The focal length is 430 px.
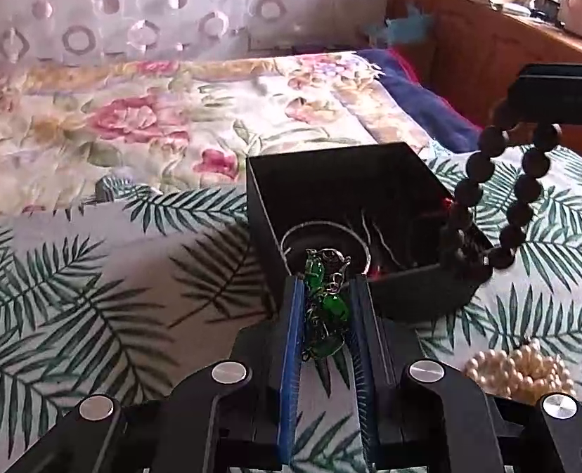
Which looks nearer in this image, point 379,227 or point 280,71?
point 379,227

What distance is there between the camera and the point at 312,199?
1.070ft

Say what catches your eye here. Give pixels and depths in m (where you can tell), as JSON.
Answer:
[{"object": "ring-shaped bangle", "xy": [328, 241]}, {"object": "black jewelry box", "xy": [328, 174], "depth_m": 0.319}]

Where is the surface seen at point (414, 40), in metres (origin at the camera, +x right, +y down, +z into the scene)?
(0.548, -0.871, 1.737)

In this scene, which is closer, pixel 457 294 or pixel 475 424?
pixel 475 424

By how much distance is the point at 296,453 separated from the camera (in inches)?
8.09

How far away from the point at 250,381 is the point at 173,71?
52.14 inches

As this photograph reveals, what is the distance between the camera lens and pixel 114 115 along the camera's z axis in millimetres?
1038

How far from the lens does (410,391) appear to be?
0.078m

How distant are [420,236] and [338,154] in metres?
0.087

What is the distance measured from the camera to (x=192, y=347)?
0.250 m

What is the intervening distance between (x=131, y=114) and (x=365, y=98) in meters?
0.660

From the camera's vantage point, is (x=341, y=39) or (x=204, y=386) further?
(x=341, y=39)

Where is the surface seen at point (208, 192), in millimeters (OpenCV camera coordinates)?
(-70, -36, 359)

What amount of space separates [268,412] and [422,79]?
2.026m

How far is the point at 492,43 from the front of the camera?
1475 mm

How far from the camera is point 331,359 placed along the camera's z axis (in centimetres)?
25.1

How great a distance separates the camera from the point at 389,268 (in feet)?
0.985
